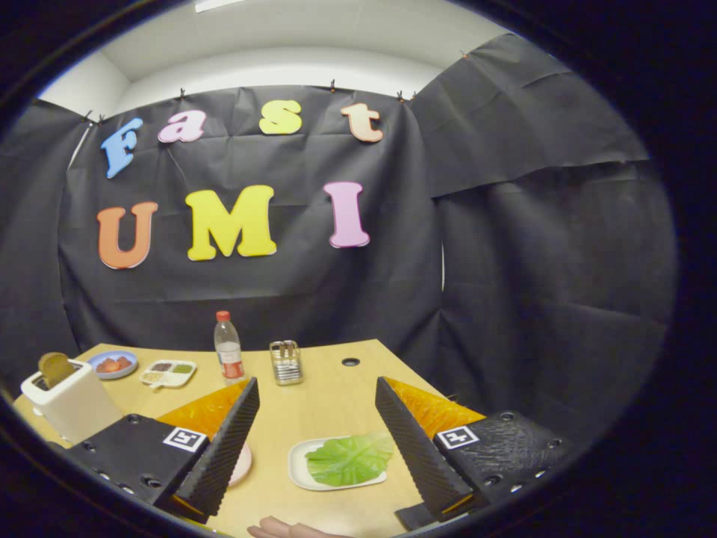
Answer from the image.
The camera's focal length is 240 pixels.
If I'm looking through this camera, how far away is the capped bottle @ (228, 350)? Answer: 478 millimetres.
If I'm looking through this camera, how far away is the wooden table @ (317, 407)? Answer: 446 millimetres.
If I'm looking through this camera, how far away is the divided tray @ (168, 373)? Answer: 451 millimetres.
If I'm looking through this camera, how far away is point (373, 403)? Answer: 473 millimetres.
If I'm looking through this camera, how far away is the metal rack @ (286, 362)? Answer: 547 millimetres.
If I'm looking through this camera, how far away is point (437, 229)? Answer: 1064 millimetres.
